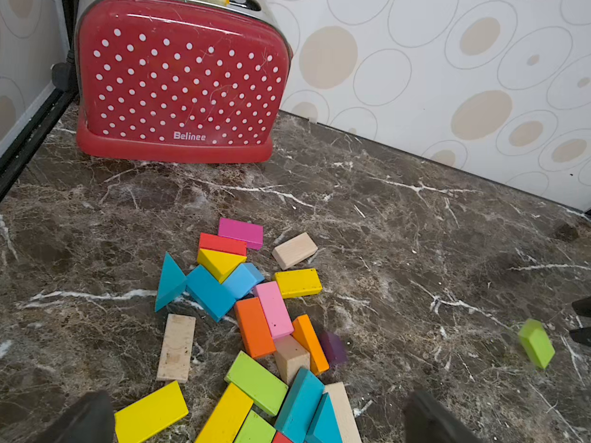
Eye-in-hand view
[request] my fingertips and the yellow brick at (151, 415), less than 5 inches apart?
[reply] No
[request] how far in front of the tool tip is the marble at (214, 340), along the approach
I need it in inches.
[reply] 7.8 inches
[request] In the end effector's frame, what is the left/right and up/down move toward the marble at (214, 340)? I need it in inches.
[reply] 1.7 inches left, 6.8 inches down
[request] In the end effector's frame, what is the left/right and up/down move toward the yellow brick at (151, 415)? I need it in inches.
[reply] 3.6 inches left, 7.1 inches down
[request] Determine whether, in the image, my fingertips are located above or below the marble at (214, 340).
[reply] Below
